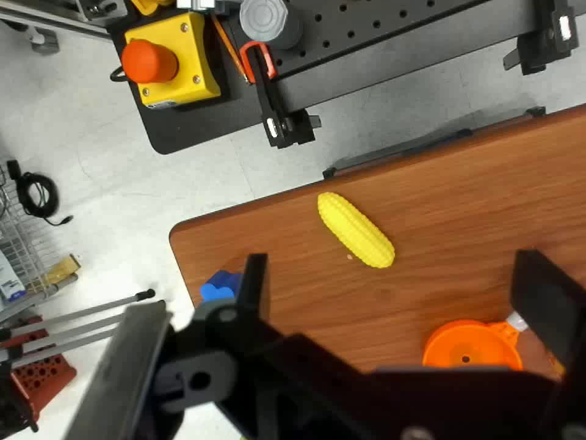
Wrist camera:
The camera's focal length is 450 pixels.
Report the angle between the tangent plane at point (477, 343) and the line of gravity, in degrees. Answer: 83
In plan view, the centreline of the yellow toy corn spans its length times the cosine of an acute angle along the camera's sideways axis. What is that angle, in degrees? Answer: 42
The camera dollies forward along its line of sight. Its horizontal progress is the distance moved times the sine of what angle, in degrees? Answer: 21
